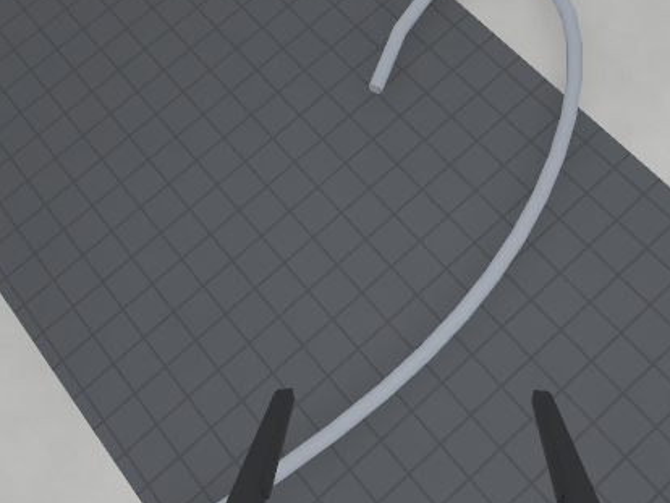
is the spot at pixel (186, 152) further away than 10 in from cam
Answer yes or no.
no

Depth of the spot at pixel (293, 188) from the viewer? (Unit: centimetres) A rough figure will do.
19 cm.

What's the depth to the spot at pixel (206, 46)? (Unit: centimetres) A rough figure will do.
Approximately 22 cm.

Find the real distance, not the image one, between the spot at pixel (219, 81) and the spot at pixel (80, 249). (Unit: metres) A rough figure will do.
I get 0.09 m.

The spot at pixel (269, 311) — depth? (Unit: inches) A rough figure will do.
About 7 in.

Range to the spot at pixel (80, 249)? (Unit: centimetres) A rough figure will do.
I'd estimate 21 cm.

